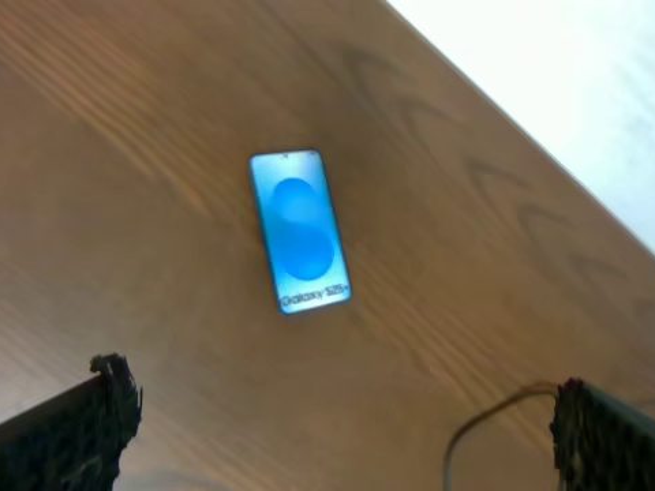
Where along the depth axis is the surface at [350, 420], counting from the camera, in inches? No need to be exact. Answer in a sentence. The surface at [350, 420] has a depth from the camera of 17 in.
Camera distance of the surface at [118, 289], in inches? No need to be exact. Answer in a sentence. The camera sees the surface at [118, 289] at a depth of 15 in.
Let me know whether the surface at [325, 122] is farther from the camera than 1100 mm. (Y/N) N
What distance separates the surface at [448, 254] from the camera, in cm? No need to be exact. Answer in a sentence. In camera coordinates, the surface at [448, 254] has a depth of 50 cm.
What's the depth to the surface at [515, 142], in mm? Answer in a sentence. The z-distance from the camera to the surface at [515, 142] is 571 mm.
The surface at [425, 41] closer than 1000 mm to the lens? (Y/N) Y
